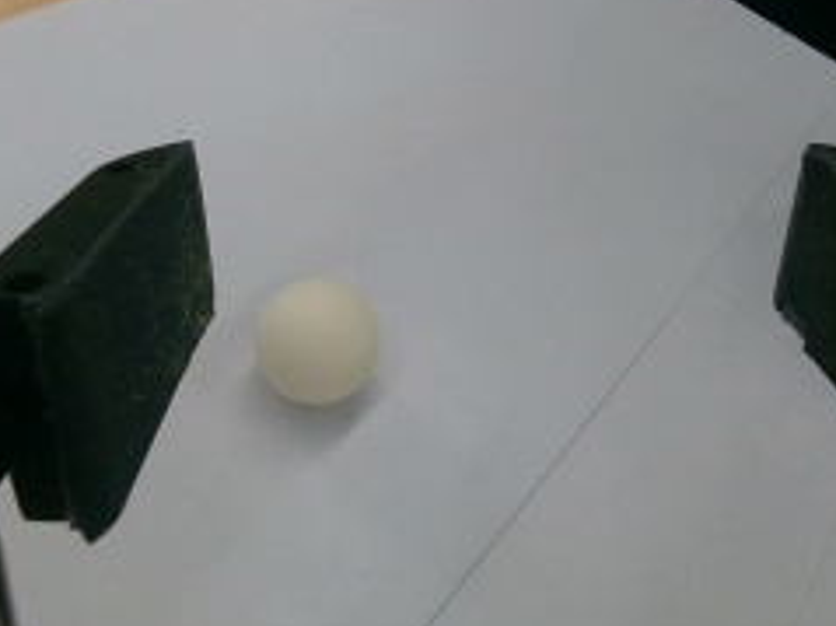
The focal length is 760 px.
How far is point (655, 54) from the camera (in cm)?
44.5
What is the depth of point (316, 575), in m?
0.221
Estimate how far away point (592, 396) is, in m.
0.284
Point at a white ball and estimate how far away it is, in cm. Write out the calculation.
Location: (316, 330)
Edge pixels: (316, 281), (316, 403)
Size in the image = 403 - 281 = 122 px
Physical size ≈ 3.8 cm
Distance = focal length · physical size / size in the image = 760 · 3.8 / 122 = 23.7 cm
